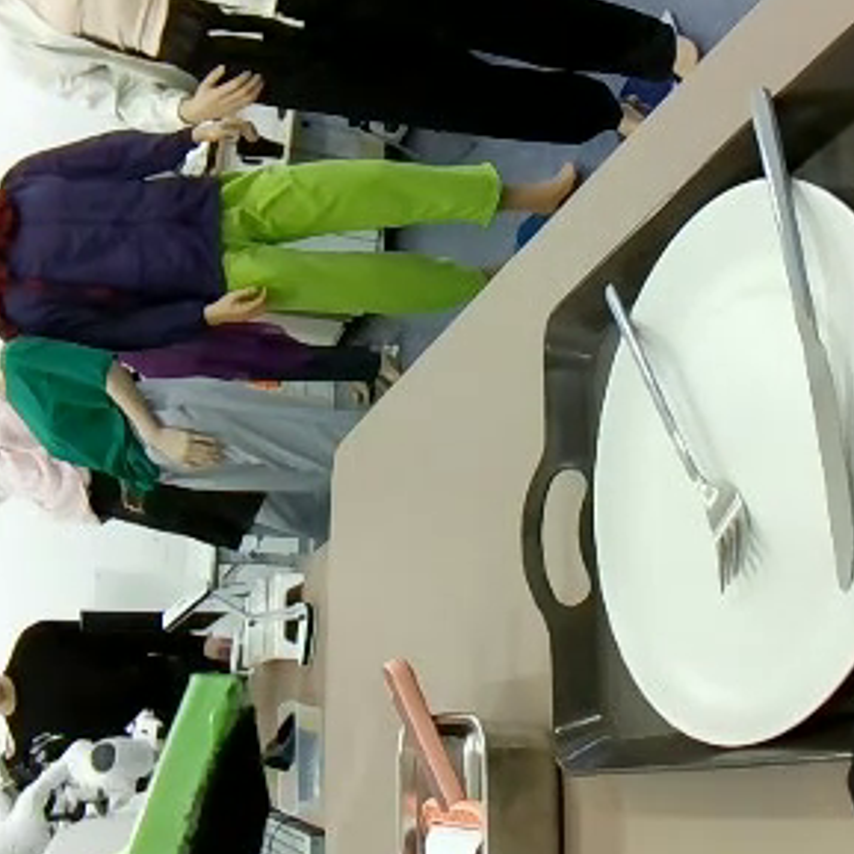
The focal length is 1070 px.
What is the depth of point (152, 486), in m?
2.608
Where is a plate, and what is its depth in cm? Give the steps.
Location: (734, 663)
Edge pixels: (757, 181), (757, 740)
Apparent span = 740 - 181 = 559 px
Actual span ≈ 25.2 cm
Depth = focal length * actual span / apparent span = 1070 * 25.2 / 559 = 48.2 cm
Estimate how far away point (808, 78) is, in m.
0.447
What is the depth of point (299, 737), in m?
2.083
